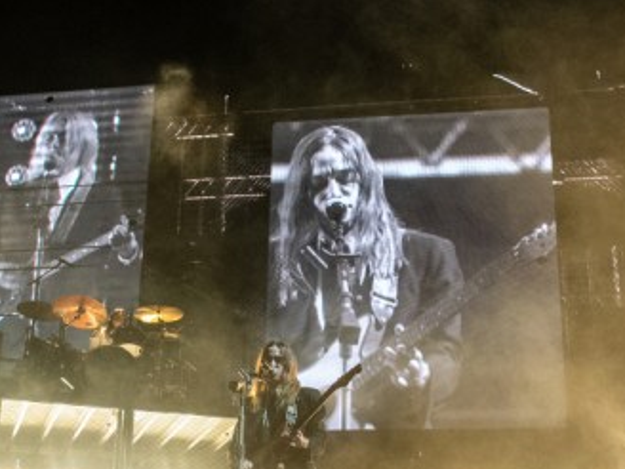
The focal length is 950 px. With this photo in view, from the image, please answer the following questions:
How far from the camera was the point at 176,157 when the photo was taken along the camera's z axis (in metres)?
11.9

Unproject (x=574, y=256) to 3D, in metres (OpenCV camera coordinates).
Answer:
(2.92, 0.25, 10.84)

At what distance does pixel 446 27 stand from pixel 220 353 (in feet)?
15.3

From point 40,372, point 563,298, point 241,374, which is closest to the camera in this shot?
point 241,374

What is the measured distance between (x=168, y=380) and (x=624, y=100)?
20.0 feet

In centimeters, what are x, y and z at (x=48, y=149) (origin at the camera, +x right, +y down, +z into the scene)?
(-338, -108, 1189)

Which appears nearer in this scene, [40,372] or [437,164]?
[40,372]

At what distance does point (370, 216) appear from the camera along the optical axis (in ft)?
35.7

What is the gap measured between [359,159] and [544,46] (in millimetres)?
2474

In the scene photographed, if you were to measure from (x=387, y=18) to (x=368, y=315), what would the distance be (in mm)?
3575

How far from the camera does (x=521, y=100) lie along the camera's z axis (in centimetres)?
1124

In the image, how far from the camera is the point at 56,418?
9.33 m

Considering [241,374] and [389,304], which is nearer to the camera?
[241,374]

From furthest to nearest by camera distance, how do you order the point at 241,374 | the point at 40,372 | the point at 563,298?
the point at 563,298, the point at 40,372, the point at 241,374

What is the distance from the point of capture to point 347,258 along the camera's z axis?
10.7 meters

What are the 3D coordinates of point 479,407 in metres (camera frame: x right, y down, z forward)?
(1.73, 1.81, 10.01)

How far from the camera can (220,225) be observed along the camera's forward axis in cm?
1153

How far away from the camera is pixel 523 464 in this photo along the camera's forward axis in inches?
405

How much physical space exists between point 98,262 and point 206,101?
96.0 inches

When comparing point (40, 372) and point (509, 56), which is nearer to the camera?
point (40, 372)

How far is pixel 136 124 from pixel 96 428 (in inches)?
162

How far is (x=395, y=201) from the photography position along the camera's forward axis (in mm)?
10915

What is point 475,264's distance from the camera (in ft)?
34.3
